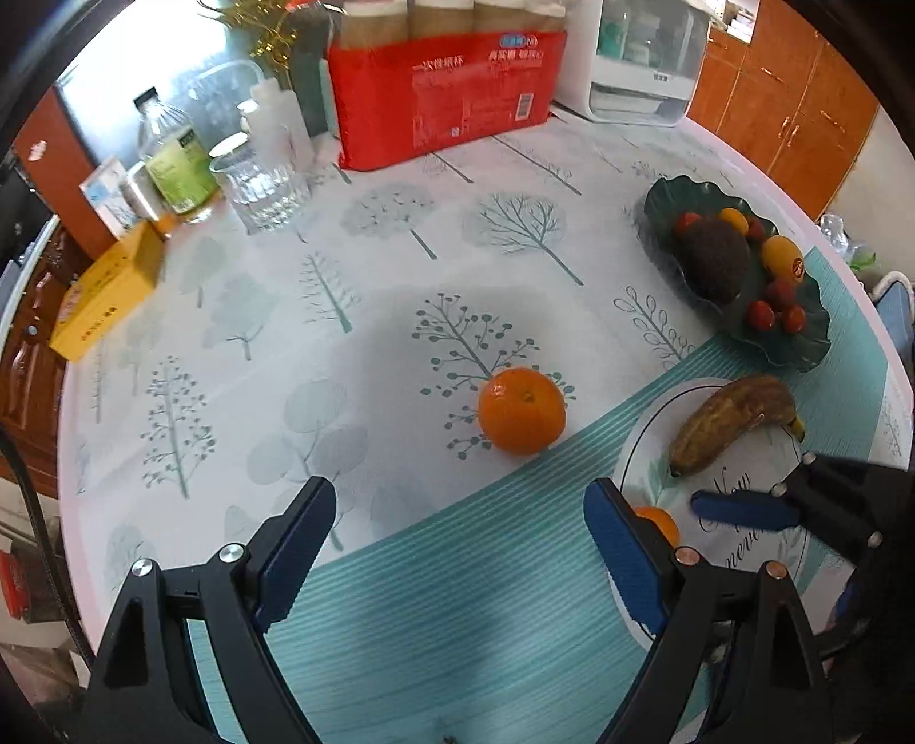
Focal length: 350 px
Q1. Using the large orange at x=522, y=406 as the origin, is the bottle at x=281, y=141 up or down along the image's vertical axis?
A1. Up.

Q2. Can you tell me if the red pack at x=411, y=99 is right or left of the banana in this shot?
A2. Left.

Q3. To get the bottle over to the large orange at x=522, y=406, would it have to go right or left in the image?
A3. Right.

Q4. if the fingers only open to 10 cm, is the large orange at x=522, y=406 narrow enough for them?
A4. Yes.

Q5. When the red pack is moved over to the banana, does it end up farther from the camera or closer to it?
A5. Closer.

Q6. With respect to the picture, does the red pack head down or up to reach the large orange at x=522, y=406?
A6. Down.

Q7. In this photo, would you say the banana is down or up from the red pack?
A7. Down.

